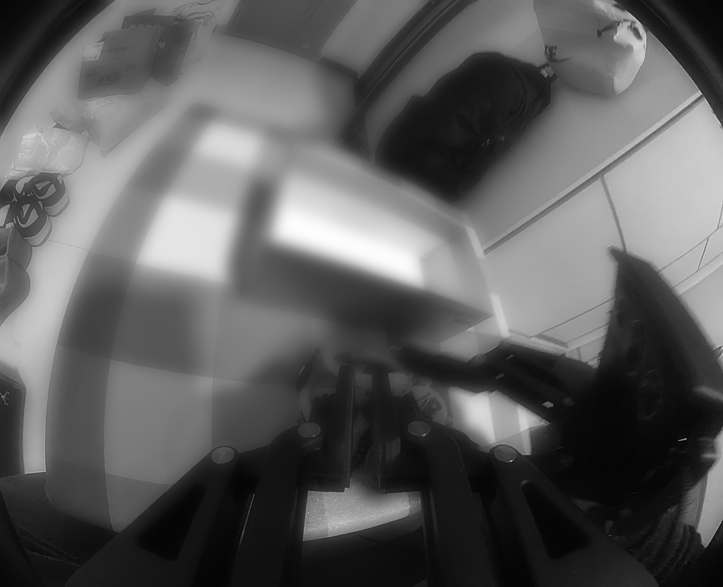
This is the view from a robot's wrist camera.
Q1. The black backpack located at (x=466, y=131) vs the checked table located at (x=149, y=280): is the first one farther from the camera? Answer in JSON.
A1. {"result": true}

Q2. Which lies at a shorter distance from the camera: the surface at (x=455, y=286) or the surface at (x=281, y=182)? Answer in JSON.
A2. {"result": "surface at (x=281, y=182)"}

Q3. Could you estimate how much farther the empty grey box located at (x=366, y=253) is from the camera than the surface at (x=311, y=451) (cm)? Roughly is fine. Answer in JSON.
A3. {"result_cm": 18}

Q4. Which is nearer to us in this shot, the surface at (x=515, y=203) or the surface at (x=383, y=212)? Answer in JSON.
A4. {"result": "surface at (x=383, y=212)"}

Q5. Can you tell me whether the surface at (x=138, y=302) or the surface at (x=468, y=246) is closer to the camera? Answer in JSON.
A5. {"result": "surface at (x=138, y=302)"}

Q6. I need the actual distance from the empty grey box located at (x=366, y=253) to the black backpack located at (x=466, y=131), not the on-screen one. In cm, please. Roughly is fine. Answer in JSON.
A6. {"result_cm": 39}

